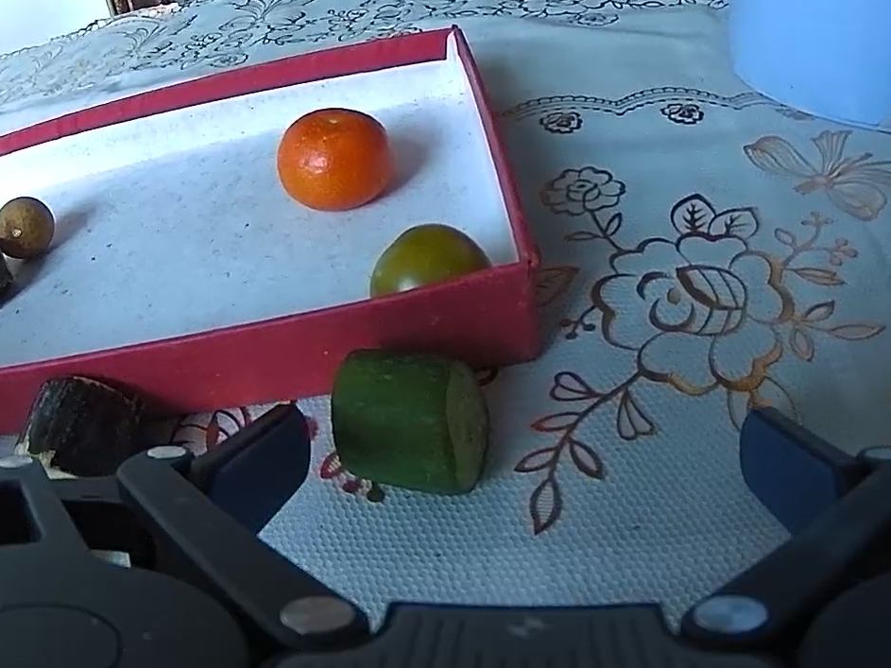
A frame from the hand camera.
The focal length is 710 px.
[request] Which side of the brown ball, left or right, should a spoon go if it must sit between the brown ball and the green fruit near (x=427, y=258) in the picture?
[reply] Right
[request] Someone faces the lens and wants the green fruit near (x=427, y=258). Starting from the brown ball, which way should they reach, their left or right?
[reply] Left
